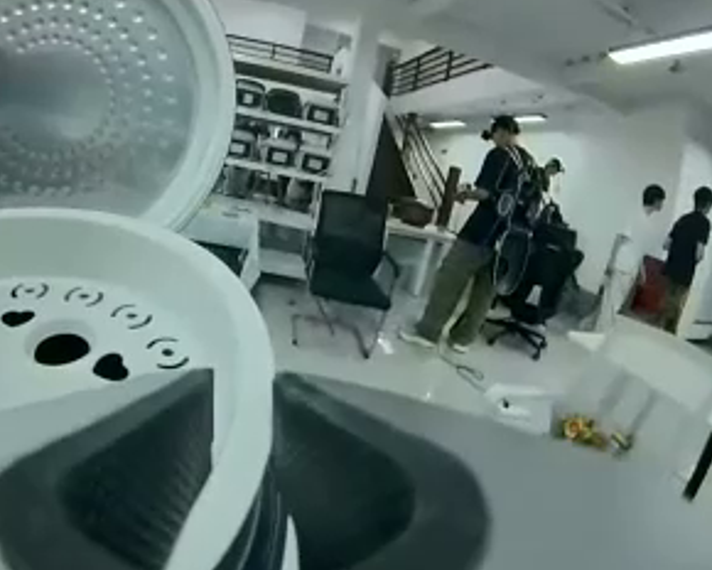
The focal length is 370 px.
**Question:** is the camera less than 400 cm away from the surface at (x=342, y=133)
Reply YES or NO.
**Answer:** YES

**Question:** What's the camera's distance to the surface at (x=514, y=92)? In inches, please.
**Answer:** 179.9

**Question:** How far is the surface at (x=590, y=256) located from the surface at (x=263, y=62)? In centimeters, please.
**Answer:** 434.1

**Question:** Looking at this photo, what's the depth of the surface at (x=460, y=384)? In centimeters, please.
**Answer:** 254.5

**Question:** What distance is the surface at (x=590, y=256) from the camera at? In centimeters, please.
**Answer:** 450.4

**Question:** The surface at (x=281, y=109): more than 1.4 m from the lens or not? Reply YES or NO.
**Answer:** YES

